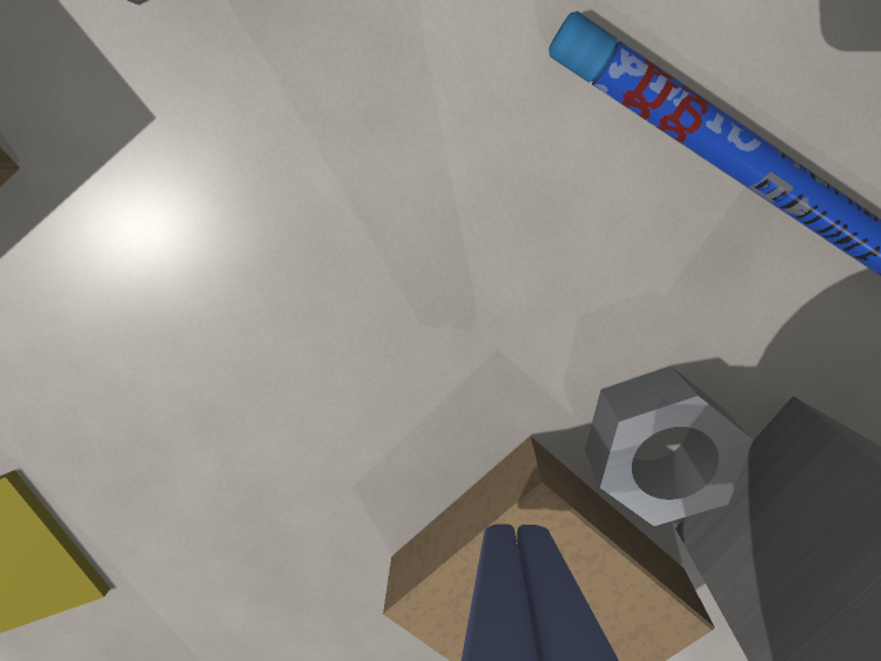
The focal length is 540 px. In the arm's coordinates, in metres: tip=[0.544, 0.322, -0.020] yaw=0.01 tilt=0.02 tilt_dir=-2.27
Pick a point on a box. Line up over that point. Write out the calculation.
Box: pixel (589, 539)
Going straight down, the gripper lands at: (503, 451)
Offset right in the image ≈ 0.020 m
Offset up in the image ≈ -0.010 m
Image right, in the arm's axes = (cos(yaw), sin(yaw)) = (cos(0.01), sin(0.01)) = (1.000, 0.010)
Image up, in the arm's axes = (-sin(yaw), cos(yaw)) = (-0.010, 1.000)
Move = offset right * image right + offset up * image up = 0.020 * (1.000, 0.010) + (-0.010) * (-0.010, 1.000) = (0.020, -0.010) m
Target = tip + move = (0.544, 0.322) + (0.020, -0.010) = (0.564, 0.312) m
Length of the move = sqrt(0.020^2 + (-0.010)^2) = 0.022 m
Already lined up (within 0.02 m)? 0.022 >= 0.02, so no
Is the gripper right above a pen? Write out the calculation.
Pen: pixel (716, 137)
Going straight down, the gripper lands at: (503, 451)
Offset right in the image ≈ 0.039 m
Offset up in the image ≈ 0.083 m
Image right, in the arm's axes = (cos(yaw), sin(yaw)) = (cos(0.01), sin(0.01)) = (1.000, 0.010)
Image up, in the arm's axes = (-sin(yaw), cos(yaw)) = (-0.010, 1.000)
Move = offset right * image right + offset up * image up = 0.039 * (1.000, 0.010) + 0.083 * (-0.010, 1.000) = (0.038, 0.083) m
Target = tip + move = (0.544, 0.322) + (0.038, 0.083) = (0.582, 0.405) m
Length of the move = sqrt(0.038^2 + 0.083^2) = 0.091 m
Lined up (within 0.02 m)? 0.091 >= 0.02, so no
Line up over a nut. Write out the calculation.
Nut: pixel (676, 473)
Going straight down, the gripper lands at: (503, 451)
Offset right in the image ≈ 0.045 m
Offset up in the image ≈ 0.001 m
Image right, in the arm's axes = (cos(yaw), sin(yaw)) = (cos(0.01), sin(0.01)) = (1.000, 0.010)
Image up, in the arm's axes = (-sin(yaw), cos(yaw)) = (-0.010, 1.000)
Move = offset right * image right + offset up * image up = 0.045 * (1.000, 0.010) + 0.001 * (-0.010, 1.000) = (0.045, 0.001) m
Target = tip + move = (0.544, 0.322) + (0.045, 0.001) = (0.589, 0.323) m
Length of the move = sqrt(0.045^2 + 0.001^2) = 0.045 m
Already lined up (within 0.02 m)? 0.045 >= 0.02, so no
